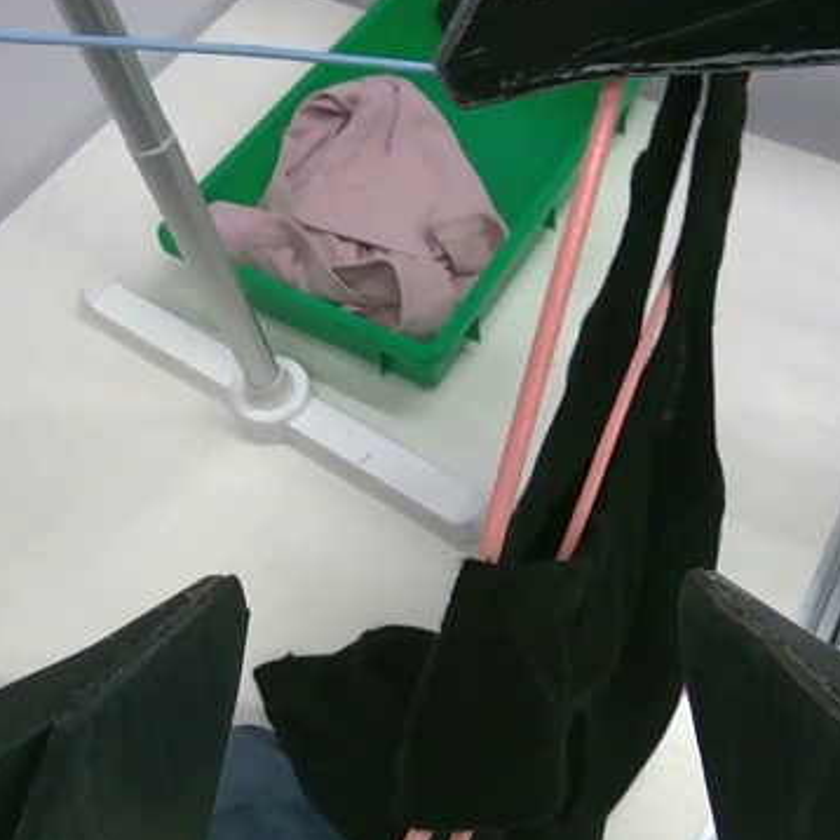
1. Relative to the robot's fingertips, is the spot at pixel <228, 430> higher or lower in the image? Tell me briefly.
In the image, the spot at pixel <228, 430> appears higher than the robot's fingertips.
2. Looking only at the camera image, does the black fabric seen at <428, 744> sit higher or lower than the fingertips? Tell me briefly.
In the camera image, the black fabric seen at <428, 744> appears lower than the fingertips.
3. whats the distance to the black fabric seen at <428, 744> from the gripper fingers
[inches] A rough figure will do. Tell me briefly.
The separation between the fingertips and the black fabric seen at <428, 744> measures 4 inches.
